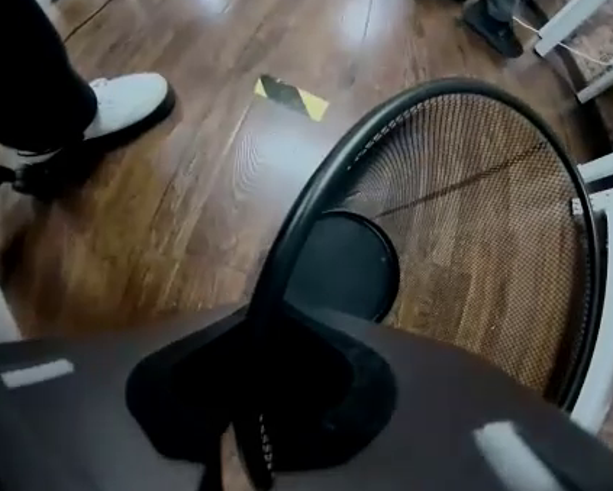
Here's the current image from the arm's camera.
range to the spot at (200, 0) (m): 0.286
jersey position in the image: no jersey in this image
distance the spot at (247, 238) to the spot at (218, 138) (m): 0.172
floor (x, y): (234, 47)
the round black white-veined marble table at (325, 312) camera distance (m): no round black white-veined marble table visible
